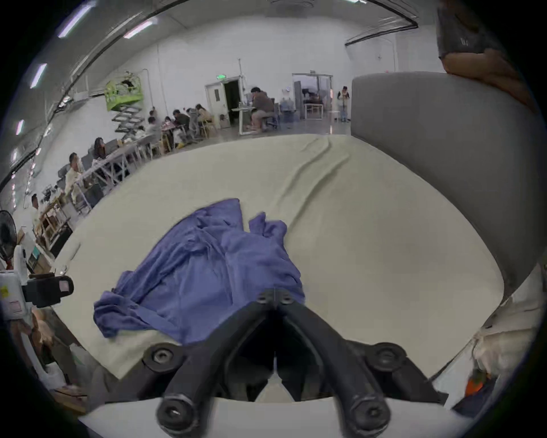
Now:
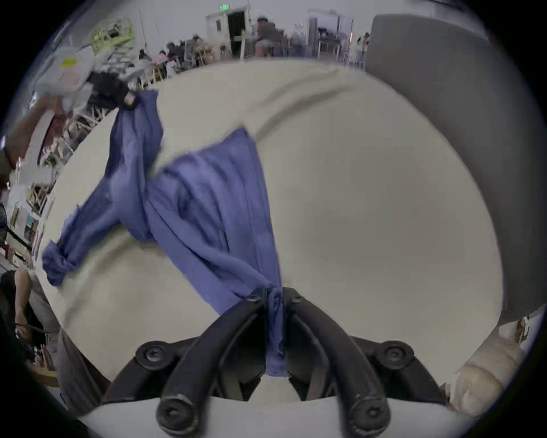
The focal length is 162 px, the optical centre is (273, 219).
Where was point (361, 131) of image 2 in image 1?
[361, 199]
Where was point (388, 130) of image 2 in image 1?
[379, 192]
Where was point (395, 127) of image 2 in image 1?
[383, 187]
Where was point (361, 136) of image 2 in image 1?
[362, 203]
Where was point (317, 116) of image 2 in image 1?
[331, 194]
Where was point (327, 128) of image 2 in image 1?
[339, 202]
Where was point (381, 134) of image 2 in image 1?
[374, 197]
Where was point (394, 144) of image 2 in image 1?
[384, 202]
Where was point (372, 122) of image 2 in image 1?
[367, 189]
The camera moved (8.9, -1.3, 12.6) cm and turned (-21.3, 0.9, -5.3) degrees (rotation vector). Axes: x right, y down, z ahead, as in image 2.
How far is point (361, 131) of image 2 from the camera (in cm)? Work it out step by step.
Match in image 1: (361, 199)
Lens distortion: too large to triangulate
Depth ≈ 26.4 cm
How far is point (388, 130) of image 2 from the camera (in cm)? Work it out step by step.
Match in image 1: (379, 192)
Lens distortion: too large to triangulate
Depth ≈ 27.0 cm
